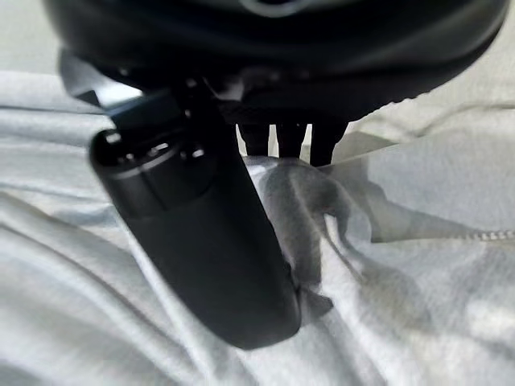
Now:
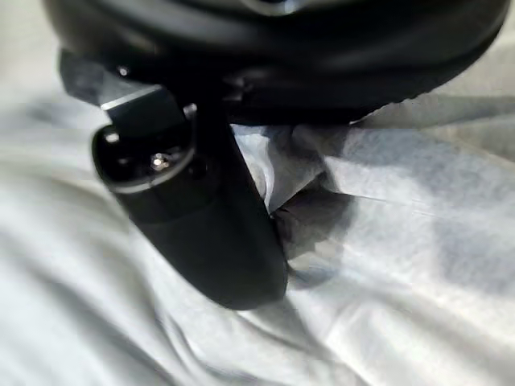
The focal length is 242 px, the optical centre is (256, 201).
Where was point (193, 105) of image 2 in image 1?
moved
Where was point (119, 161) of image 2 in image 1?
on the gripper
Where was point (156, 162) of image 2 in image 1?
moved
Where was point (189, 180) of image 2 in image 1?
on the gripper
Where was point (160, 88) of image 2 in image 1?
on the gripper
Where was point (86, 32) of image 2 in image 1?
on the gripper
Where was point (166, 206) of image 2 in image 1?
on the gripper
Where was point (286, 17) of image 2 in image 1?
on the gripper
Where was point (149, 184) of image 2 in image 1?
moved
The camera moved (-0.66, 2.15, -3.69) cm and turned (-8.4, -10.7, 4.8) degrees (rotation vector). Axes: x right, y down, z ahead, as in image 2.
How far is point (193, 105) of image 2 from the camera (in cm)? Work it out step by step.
Same point in image 1: it moved, so can't triangulate
Estimated depth ≈ 5.7 cm
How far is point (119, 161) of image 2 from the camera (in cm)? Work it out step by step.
Same point in image 1: it moves with the camera, so can't triangulate
Estimated depth ≈ 5.9 cm
